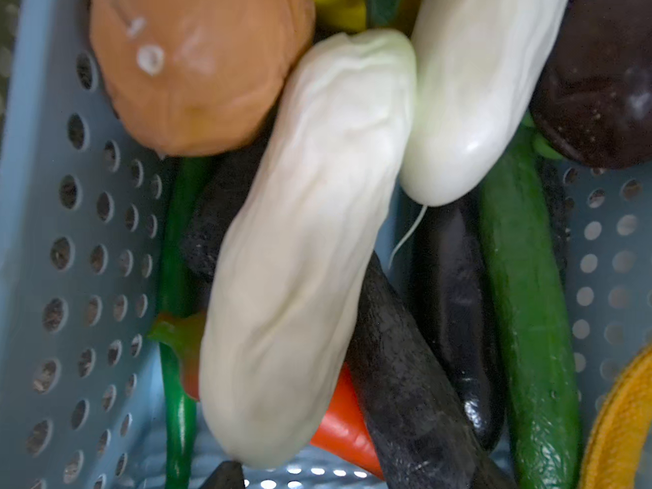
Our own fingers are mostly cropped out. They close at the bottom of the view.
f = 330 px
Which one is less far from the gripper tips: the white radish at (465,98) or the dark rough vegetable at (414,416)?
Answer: dark rough vegetable
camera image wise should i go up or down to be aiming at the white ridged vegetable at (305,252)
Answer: up
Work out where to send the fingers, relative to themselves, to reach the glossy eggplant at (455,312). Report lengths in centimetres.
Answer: right: 4.4, up: 1.7, forward: 6.1
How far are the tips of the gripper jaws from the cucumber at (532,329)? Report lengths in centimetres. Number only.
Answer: 9.1
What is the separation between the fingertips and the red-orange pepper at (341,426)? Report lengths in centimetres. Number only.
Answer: 3.7
